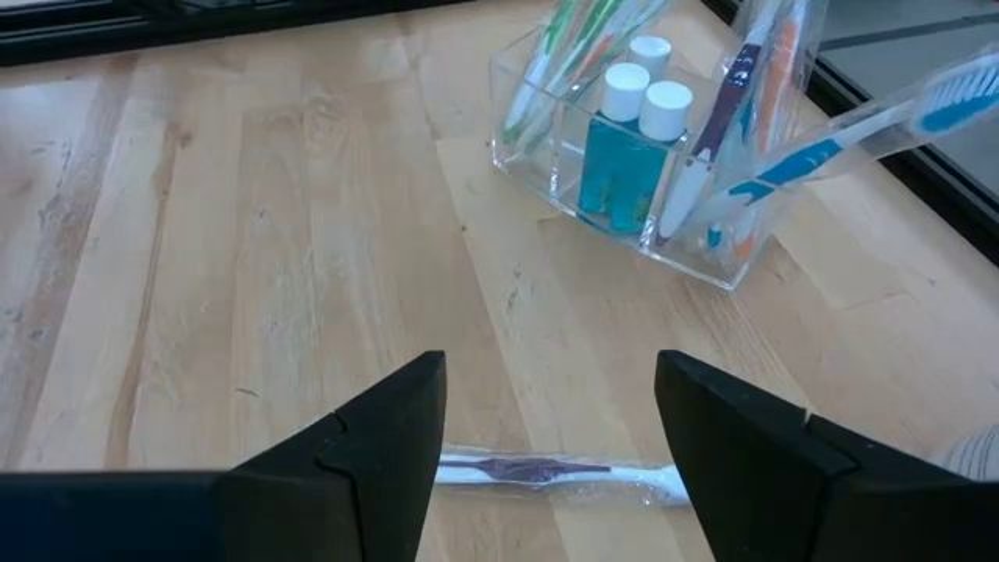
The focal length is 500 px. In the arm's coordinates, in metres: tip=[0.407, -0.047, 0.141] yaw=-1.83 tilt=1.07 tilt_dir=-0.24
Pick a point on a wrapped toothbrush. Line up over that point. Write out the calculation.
Wrapped toothbrush: at (545, 467)
Spot straight below the gripper: (538, 535)
Offset right in the picture ≈ 0.003 m
Offset up in the picture ≈ 0.024 m
Picture right, in the arm's axes = (cos(yaw), sin(yaw)) = (cos(-1.83), sin(-1.83)) = (-0.256, -0.967)
Picture up, in the arm's axes = (-sin(yaw), cos(yaw)) = (0.967, -0.256)
Move = offset right × picture right + offset up × picture up = 0.003 × (-0.256, -0.967) + 0.024 × (0.967, -0.256) = (0.022, -0.009) m
New position = tip + move = (0.407, -0.047) + (0.022, -0.009) = (0.429, -0.056) m
Distance to move = √(0.022² + (-0.009)²) = 0.024 m
Already lined up (within 0.02 m)? 0.024 ≥ 0.02, so no
